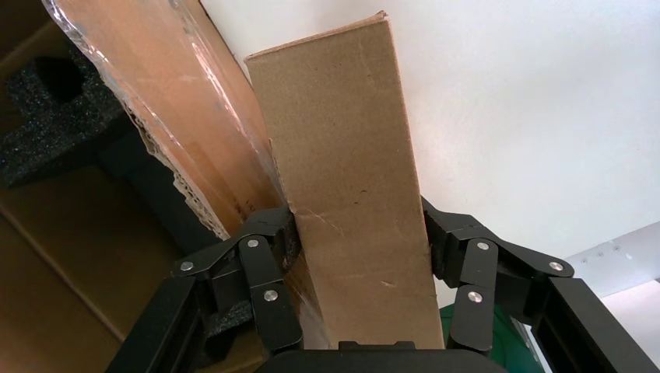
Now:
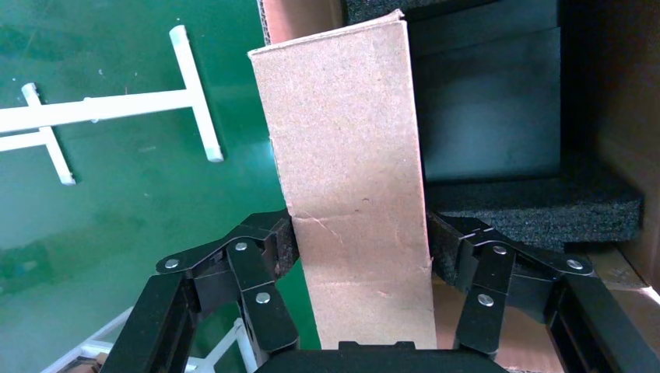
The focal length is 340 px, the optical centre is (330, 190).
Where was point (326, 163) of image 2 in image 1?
moved
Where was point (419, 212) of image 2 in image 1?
moved
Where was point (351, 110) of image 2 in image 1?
moved
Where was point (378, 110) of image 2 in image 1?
moved
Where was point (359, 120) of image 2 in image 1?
moved
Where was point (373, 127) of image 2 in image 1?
moved
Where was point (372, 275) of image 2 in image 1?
moved
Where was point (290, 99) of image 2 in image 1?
moved
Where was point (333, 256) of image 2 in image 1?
moved
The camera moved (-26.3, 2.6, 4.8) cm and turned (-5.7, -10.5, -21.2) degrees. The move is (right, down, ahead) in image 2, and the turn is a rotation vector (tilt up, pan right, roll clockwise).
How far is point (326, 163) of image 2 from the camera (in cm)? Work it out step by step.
Same point in image 1: it moved, so can't triangulate
Depth by eye ≈ 13.1 cm
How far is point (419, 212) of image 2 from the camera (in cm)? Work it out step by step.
Same point in image 1: it moved, so can't triangulate
Depth by eye ≈ 13.0 cm
